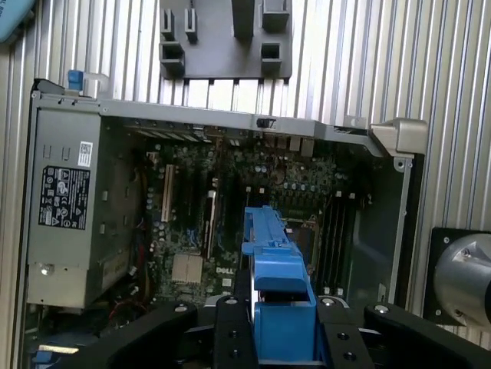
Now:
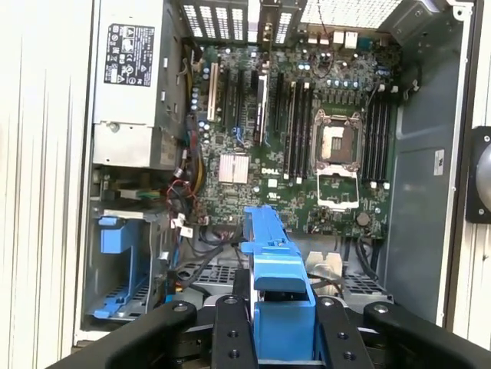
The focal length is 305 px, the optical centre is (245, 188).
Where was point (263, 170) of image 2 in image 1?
[218, 269]
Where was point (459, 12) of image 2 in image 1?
[400, 164]
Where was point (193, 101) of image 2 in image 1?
[148, 201]
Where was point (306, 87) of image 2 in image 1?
[261, 192]
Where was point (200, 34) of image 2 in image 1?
[154, 136]
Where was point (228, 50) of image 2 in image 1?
[185, 148]
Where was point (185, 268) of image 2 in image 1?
out of view
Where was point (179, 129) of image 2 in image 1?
[129, 237]
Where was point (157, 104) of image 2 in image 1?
[94, 243]
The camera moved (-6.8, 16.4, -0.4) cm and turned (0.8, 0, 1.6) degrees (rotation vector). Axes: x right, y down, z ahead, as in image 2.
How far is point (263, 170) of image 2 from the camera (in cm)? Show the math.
Match in image 1: (218, 269)
Lens distortion: small
Without the rotation = (218, 269) rotated by (-0.8, 0, -1.6) degrees = (220, 274)
Shift in y = 274 − 170 = 104 px
Pixels from centre = 274 − 188 = 86 px
Depth = (focal length × move down − pixels from centre × move ahead) ÷ shift = (305 × 16.4 − 86 × (-0.4)) ÷ 104 = (5002 − (-34.4)) ÷ 104 = 5036.4 ÷ 104 = 48.4 cm
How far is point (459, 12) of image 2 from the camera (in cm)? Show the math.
Match in image 1: (400, 164)
Lens distortion: small
Without the rotation = (400, 164) rotated by (-0.8, 0, -1.6) degrees = (399, 164)
Shift in y = 164 − 12 = 152 px
Pixels from centre = 164 − 188 = -24 px
Depth = (focal length × move down − pixels from centre × move ahead) ÷ shift = (305 × 16.4 − (-24) × (-0.4)) ÷ 152 = (5002 − 9.6) ÷ 152 = 4992.4 ÷ 152 = 32.8 cm
